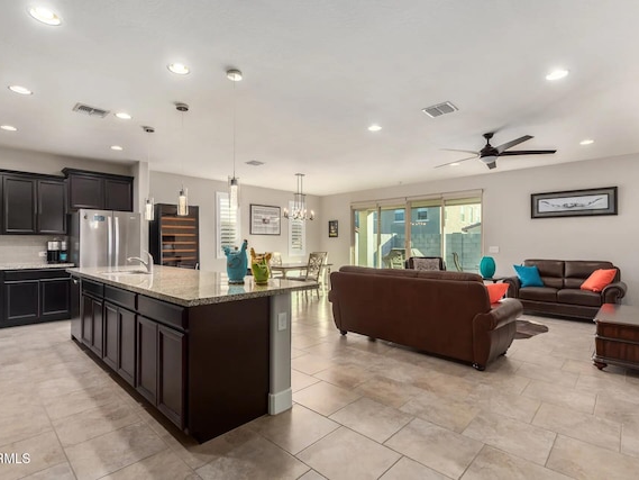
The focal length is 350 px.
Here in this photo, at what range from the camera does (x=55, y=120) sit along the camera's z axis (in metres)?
3.99

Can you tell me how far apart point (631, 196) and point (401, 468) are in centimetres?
644

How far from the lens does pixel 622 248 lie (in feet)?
19.7

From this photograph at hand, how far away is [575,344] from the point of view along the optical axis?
438 centimetres

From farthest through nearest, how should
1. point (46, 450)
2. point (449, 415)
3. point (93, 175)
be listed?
1. point (93, 175)
2. point (449, 415)
3. point (46, 450)

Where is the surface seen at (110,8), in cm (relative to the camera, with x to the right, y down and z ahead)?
(-128, -142, 211)

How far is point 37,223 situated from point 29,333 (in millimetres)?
1709

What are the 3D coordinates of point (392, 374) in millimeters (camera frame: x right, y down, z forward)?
(684, 1272, 3314)

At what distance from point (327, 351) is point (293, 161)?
3450 mm

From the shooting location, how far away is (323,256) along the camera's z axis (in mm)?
8045

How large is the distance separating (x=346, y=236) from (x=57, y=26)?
8.19 meters

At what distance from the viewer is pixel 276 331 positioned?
8.48 feet

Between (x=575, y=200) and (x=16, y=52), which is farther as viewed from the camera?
(x=575, y=200)

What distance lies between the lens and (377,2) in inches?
83.3

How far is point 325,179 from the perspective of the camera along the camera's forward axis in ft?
25.8

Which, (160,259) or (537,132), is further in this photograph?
(160,259)

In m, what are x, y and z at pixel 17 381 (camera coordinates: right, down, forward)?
(-2.70, 1.26, 3.04)

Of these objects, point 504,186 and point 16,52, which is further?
point 504,186

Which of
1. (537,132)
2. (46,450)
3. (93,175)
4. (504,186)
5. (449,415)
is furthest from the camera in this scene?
(504,186)

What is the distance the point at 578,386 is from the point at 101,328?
14.4 ft

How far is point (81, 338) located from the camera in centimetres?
390

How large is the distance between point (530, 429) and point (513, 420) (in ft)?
0.42

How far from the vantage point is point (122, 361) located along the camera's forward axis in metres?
2.87
